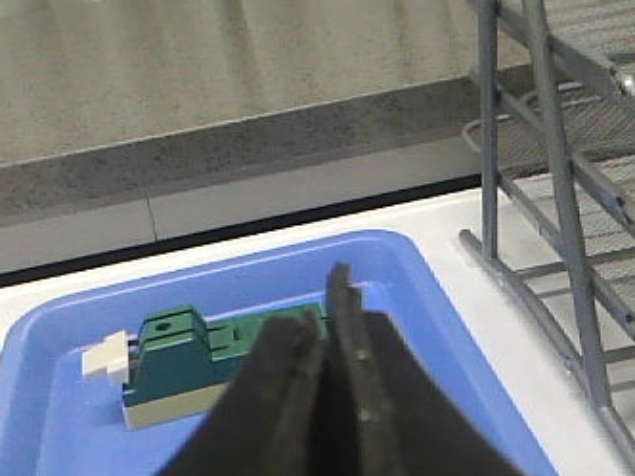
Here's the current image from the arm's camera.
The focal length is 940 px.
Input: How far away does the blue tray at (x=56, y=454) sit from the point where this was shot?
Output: 52.2cm.
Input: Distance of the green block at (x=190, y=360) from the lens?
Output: 51.9cm.
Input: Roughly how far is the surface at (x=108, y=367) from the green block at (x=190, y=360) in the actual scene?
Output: 4.4cm.
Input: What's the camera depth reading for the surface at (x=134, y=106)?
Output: 76.2cm.
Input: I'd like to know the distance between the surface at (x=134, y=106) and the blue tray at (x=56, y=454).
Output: 32.8cm.
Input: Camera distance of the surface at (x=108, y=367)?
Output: 51.7cm.
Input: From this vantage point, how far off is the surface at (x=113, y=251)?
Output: 73.3cm.
